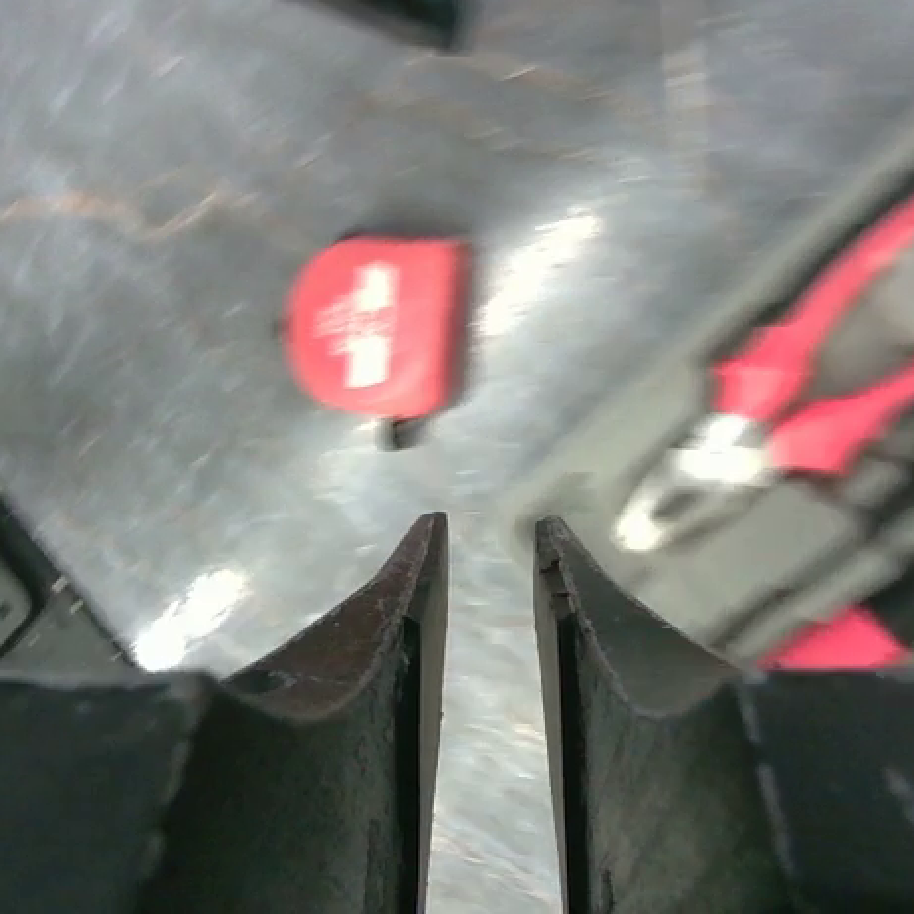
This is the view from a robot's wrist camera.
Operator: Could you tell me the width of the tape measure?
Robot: About 6.1 cm
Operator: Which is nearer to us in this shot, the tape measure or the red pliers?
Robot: The red pliers
